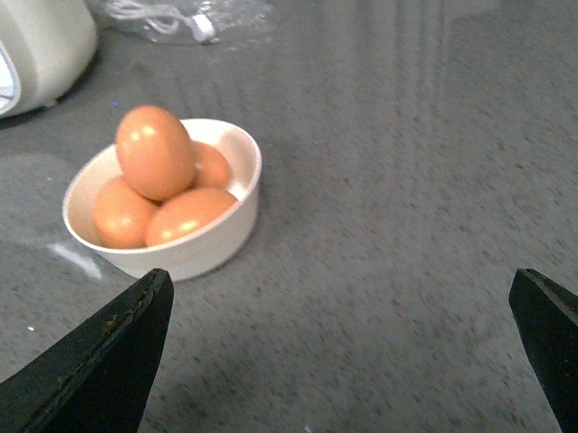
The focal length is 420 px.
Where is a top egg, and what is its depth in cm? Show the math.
Location: (154, 145)
Endpoints: (139, 106), (170, 197)
Span in pixels = √((170 − 139)² + (197 − 106)²) = 96 px
Physical span ≈ 5.3 cm
Distance from the camera = focal length × physical span ÷ span in pixels = 420 × 5.3 ÷ 96 = 23.2 cm
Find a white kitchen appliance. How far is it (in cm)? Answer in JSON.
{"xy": [28, 25], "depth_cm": 37.7}
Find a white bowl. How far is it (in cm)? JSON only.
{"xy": [186, 257], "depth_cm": 22.1}
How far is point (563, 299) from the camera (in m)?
0.083
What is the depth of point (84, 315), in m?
0.238
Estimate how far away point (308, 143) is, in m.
0.334
